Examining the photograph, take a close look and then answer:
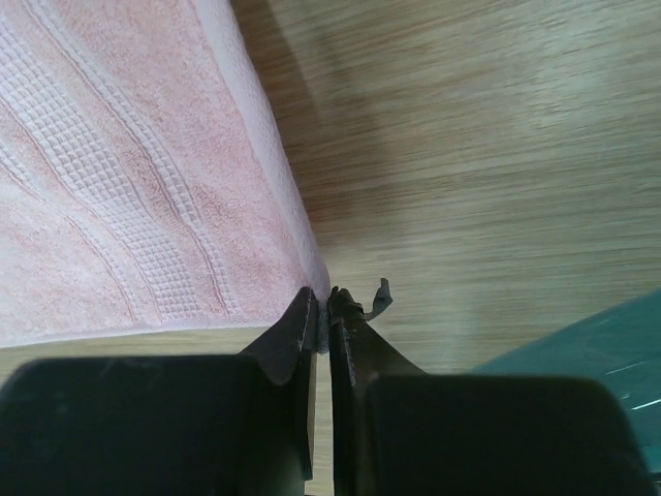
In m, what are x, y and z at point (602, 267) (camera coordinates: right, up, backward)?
(0.101, -0.007, -0.149)

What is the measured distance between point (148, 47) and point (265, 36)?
3.9 cm

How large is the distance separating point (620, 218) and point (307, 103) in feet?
0.369

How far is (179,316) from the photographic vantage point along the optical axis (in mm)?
205

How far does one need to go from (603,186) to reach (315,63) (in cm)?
10.1

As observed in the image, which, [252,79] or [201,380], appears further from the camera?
[252,79]

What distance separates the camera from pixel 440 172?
13.9 cm

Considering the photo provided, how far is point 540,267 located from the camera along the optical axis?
15.5 centimetres

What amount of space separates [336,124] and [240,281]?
3.35 inches

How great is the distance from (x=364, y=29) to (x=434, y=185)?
0.183 feet

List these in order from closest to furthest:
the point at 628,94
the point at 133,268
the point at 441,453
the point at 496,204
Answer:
the point at 441,453 < the point at 628,94 < the point at 496,204 < the point at 133,268

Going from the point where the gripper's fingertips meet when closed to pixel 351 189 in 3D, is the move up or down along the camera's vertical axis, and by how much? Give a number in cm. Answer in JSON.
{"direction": "up", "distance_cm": 3.9}

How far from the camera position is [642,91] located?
0.365 ft

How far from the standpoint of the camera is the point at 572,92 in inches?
4.53

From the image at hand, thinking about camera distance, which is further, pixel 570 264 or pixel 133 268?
pixel 133 268

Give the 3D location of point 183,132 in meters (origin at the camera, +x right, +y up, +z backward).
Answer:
(-0.054, 0.041, -0.145)

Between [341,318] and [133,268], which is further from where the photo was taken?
[133,268]

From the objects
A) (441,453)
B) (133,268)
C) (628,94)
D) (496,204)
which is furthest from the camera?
(133,268)

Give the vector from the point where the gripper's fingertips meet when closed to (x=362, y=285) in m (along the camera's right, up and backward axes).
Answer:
(0.016, 0.001, -0.031)

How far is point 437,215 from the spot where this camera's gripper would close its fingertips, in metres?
0.051

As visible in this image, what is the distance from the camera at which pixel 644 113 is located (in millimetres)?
114

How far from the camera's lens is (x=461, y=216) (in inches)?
5.84

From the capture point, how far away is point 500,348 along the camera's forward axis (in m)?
0.188

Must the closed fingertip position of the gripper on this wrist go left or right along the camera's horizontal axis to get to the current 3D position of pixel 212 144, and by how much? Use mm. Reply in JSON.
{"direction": "left", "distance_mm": 40}

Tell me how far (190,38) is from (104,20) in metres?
0.028

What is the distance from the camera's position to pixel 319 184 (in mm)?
152

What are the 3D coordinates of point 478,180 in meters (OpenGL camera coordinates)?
(0.050, 0.023, -0.138)
